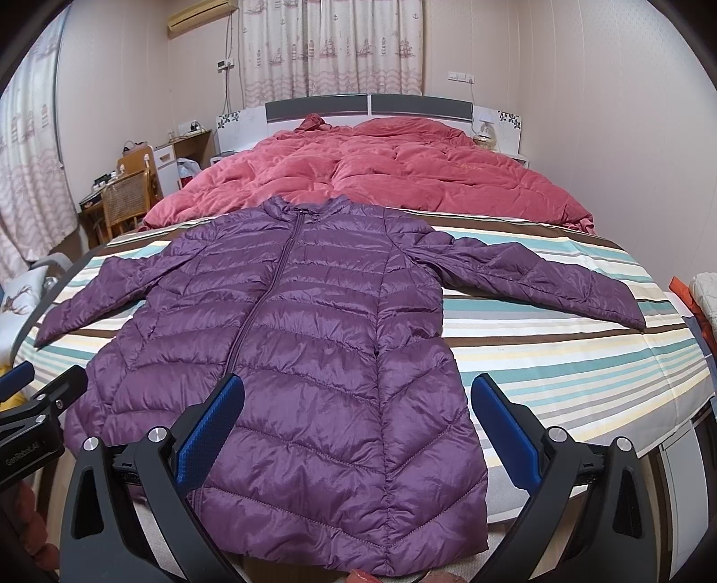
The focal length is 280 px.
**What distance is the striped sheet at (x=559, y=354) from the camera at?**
Roughly 0.278 meters.

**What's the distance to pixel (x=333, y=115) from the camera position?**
Roughly 2.011 meters.

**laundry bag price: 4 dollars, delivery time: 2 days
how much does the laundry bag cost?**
the laundry bag costs 4 dollars.

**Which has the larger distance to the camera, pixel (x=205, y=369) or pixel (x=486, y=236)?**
Pixel (x=486, y=236).

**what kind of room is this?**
it looks like a bedroom with a big bed and patterned curtains.

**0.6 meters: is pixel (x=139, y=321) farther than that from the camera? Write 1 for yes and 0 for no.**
0

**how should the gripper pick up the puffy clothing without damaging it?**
pinch the fabric gently, don't yank the zipper

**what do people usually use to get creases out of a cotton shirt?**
an iron

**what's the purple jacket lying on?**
the striped sheet on the bed

